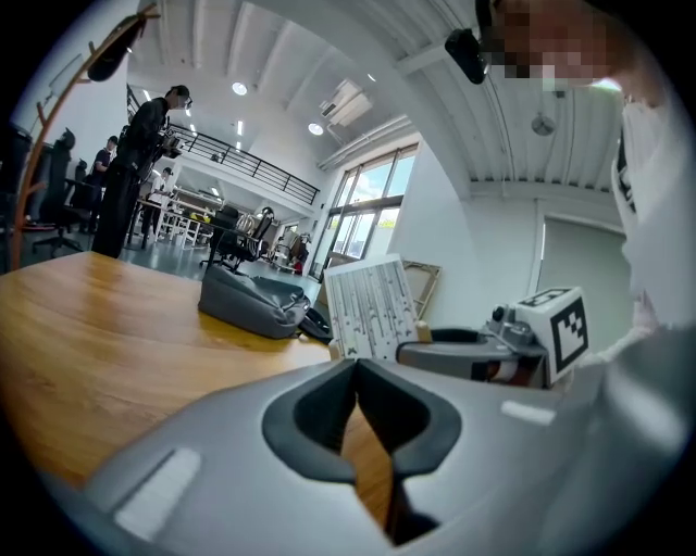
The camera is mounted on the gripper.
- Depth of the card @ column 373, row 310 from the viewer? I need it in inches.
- 6.3 in
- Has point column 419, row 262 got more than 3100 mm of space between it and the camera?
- no
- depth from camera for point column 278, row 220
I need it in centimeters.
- 600.3 cm
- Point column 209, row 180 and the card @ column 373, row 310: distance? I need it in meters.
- 6.561 m
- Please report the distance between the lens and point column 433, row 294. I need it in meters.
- 2.137 m
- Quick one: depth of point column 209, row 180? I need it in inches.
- 148.4 in
